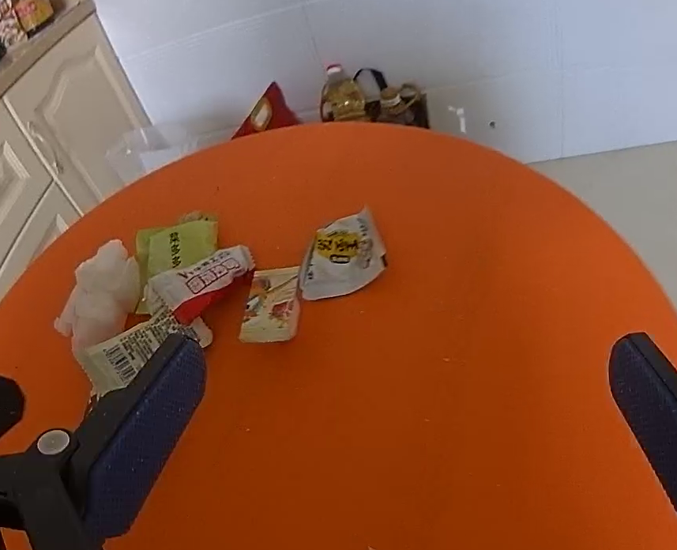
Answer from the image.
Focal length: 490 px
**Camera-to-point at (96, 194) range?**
approx. 110.1cm

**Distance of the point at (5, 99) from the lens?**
approx. 79.6cm

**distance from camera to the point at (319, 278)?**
approx. 31.2cm

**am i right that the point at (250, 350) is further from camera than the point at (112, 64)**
nope

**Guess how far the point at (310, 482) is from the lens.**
approx. 23.9cm

